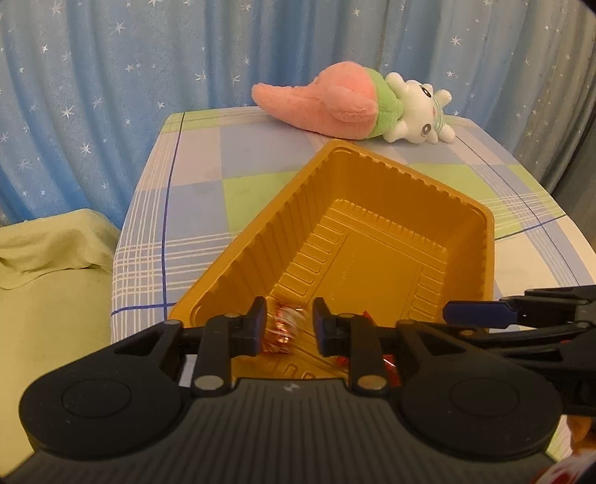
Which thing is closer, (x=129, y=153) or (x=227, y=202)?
(x=227, y=202)

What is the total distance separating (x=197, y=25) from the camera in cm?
41.2

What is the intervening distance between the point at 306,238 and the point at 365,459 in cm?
25.8

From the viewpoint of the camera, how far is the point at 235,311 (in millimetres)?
214

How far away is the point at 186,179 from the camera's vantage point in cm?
35.8

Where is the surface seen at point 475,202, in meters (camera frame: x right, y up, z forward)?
(0.207, 0.038, 0.262)

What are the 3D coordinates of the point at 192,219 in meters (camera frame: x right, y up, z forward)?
(-0.115, 0.019, 0.308)

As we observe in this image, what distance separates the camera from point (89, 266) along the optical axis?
24.73 inches

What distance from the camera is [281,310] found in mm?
236

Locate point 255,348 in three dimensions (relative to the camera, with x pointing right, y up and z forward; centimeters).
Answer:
(-1.3, -4.2, 9.7)

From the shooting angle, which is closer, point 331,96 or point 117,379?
point 117,379

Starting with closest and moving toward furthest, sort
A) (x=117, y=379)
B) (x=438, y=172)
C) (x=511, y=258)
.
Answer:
(x=117, y=379)
(x=511, y=258)
(x=438, y=172)

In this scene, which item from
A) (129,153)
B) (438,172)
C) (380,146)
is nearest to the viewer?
(438,172)

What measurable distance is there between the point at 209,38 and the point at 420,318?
60.2 cm

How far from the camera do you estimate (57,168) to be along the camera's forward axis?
1.848 ft

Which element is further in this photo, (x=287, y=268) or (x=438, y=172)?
(x=438, y=172)

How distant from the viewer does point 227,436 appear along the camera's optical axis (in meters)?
0.043

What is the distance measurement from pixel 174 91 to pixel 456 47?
2.354 ft

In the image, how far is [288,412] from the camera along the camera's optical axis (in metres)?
0.051

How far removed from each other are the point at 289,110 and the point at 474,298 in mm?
380

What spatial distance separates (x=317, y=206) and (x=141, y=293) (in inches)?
8.05

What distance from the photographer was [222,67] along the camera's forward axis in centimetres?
50.7

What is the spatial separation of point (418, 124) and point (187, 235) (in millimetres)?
411
